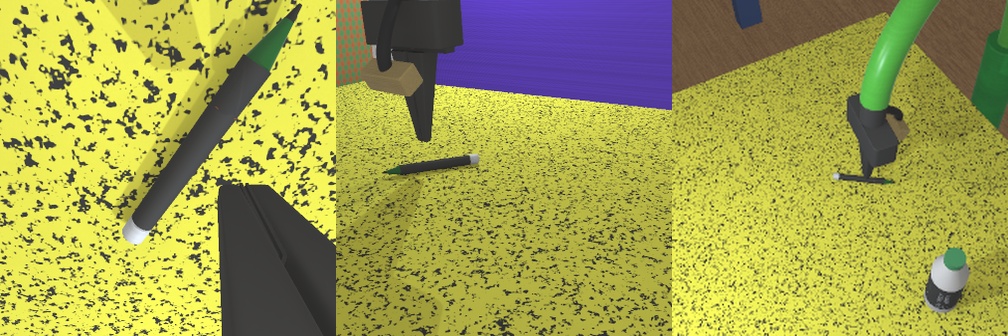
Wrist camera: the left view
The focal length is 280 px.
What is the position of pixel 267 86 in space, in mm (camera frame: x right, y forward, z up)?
(38, 111, 31)

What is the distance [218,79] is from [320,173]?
0.223 feet

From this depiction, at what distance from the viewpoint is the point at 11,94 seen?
0.358 ft

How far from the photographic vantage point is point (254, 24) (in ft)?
0.33

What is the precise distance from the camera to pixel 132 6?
3.75 inches

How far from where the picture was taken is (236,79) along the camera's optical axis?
99 mm

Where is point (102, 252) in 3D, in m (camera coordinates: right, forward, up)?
(-0.037, 0.158, -0.048)

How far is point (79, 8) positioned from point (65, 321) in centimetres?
19.2

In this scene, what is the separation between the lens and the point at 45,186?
132mm

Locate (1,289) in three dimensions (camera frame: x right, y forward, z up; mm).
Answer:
(-103, 172, -76)

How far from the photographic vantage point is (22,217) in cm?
14.2

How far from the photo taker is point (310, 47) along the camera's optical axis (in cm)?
10.4

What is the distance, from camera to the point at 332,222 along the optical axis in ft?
0.49

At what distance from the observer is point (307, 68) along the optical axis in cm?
10.8
